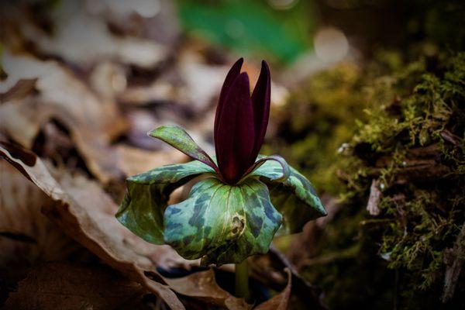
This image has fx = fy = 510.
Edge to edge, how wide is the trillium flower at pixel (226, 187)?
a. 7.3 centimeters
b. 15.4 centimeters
a
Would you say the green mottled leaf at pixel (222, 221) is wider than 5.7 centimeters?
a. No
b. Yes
a
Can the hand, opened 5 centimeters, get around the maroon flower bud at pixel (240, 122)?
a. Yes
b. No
a
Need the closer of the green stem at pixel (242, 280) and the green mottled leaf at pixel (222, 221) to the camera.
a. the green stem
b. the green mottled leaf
b
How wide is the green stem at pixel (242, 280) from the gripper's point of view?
0.5 centimeters
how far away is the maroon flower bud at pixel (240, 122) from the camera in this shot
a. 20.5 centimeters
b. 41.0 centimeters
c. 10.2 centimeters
a
